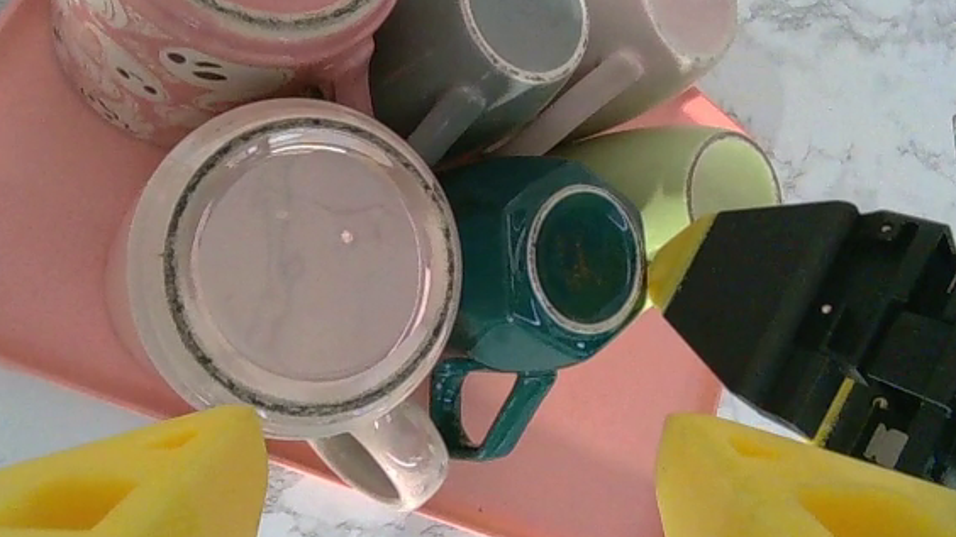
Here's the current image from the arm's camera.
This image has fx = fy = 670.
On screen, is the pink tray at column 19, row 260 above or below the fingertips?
above
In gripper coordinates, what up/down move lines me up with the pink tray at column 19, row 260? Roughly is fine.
4 centimetres down
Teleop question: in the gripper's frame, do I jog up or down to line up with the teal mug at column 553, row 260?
down
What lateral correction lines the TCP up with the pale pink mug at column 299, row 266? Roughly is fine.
4 centimetres left
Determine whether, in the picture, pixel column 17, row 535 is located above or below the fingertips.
below
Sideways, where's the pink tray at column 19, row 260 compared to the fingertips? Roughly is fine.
15 centimetres left
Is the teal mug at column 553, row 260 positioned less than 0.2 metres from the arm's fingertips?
yes
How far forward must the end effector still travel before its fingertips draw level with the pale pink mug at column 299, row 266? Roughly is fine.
7 centimetres
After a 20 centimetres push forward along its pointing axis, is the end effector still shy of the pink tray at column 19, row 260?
no
